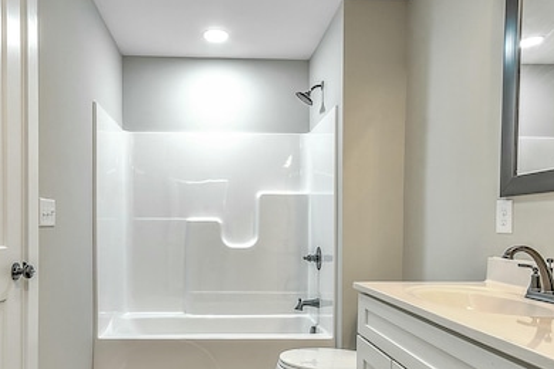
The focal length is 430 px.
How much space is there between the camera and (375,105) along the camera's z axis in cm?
256

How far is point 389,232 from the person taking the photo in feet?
8.27

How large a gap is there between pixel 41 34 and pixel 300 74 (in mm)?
2202

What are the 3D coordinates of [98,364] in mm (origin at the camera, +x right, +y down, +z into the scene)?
(-1062, 1068, 2353)

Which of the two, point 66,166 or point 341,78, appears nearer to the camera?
point 66,166

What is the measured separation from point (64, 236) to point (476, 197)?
1836mm

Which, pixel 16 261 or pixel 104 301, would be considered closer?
pixel 16 261

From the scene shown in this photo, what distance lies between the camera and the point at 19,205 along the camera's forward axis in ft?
4.73

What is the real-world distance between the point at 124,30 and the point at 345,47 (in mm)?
1470

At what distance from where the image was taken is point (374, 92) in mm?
2571

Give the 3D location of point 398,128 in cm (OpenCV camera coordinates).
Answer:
(67, -31, 257)

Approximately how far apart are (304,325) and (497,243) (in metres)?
1.68

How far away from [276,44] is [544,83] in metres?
2.00

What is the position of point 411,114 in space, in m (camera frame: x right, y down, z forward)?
(0.72, -0.37, 2.51)

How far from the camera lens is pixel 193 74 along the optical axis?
11.4ft

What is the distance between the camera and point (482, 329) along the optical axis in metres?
0.93

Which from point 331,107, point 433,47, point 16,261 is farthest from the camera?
point 331,107

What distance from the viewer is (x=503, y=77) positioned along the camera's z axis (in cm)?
176

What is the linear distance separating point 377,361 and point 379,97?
5.13 feet

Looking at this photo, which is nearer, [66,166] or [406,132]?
[66,166]

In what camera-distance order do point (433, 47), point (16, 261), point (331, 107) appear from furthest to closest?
point (331, 107) → point (433, 47) → point (16, 261)

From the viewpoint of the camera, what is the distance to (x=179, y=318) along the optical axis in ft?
10.2

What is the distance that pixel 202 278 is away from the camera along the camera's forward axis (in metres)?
3.25
